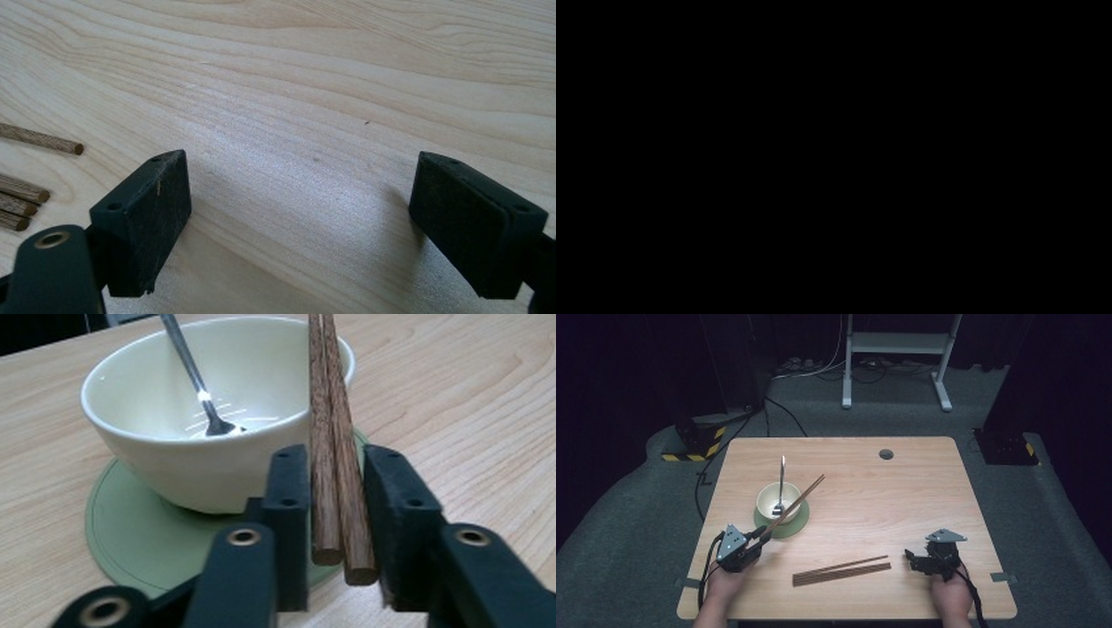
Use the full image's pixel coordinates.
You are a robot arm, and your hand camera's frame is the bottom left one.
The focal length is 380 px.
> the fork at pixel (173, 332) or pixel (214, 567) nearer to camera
pixel (214, 567)
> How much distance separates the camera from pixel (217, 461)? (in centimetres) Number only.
13.5
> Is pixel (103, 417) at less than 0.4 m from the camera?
yes
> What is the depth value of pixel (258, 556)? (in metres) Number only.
0.065
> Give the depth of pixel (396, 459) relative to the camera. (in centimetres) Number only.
8.9
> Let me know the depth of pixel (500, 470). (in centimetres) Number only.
20.5
